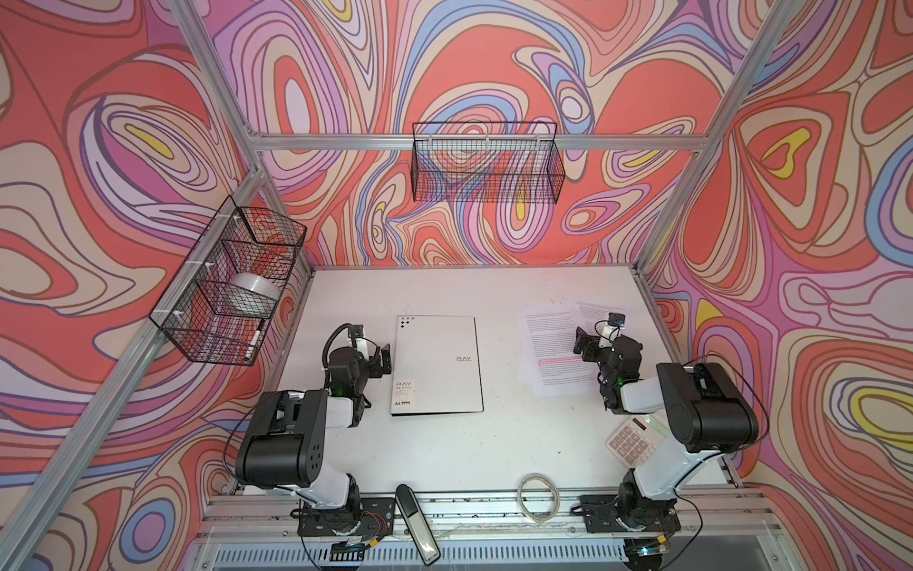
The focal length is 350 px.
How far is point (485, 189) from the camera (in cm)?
106.9
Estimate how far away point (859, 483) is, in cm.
58.5
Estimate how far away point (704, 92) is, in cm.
85.7
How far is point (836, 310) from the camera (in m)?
0.617
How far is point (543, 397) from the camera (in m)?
0.927
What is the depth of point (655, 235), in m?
1.170
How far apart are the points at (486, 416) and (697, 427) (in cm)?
50.5
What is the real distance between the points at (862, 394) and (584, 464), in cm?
50.4
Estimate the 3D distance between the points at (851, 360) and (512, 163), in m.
0.821
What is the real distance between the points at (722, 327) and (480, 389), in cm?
63.5
